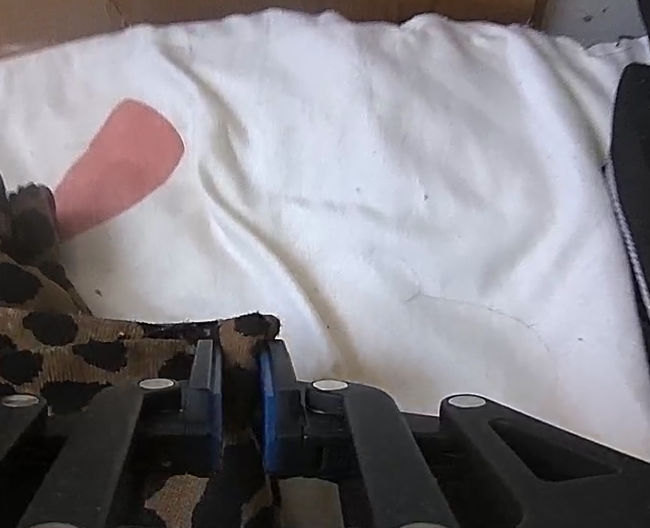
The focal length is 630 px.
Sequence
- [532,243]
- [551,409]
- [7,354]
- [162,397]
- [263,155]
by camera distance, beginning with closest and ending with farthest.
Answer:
1. [162,397]
2. [7,354]
3. [551,409]
4. [532,243]
5. [263,155]

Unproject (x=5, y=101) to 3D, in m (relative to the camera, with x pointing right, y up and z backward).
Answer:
(-0.163, 0.082, -0.289)

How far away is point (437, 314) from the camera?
20.9 cm

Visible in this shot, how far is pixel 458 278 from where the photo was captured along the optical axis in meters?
0.213

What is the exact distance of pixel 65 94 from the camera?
0.286m

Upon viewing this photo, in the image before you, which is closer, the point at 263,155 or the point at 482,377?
the point at 482,377

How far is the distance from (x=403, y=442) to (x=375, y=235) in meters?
0.146

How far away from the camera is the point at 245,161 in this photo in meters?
0.246

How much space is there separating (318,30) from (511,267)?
131 mm

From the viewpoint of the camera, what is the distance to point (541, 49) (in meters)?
0.264

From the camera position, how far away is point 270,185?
0.788ft

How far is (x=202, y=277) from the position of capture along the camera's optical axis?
225 mm

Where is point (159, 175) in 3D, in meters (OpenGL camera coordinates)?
(-0.067, 0.036, -0.251)

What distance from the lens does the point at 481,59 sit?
0.837 feet

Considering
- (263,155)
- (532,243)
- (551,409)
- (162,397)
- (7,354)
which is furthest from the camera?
(263,155)

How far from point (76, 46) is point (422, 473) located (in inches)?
11.98

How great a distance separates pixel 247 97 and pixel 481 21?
0.421ft

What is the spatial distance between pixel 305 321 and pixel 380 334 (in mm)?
25

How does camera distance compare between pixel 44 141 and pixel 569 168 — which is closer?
pixel 569 168

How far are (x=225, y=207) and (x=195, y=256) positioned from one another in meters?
0.022

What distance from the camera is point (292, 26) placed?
26.9 cm

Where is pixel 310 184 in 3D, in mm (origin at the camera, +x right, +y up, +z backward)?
(-5, 29, -236)

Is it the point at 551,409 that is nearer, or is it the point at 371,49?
the point at 551,409
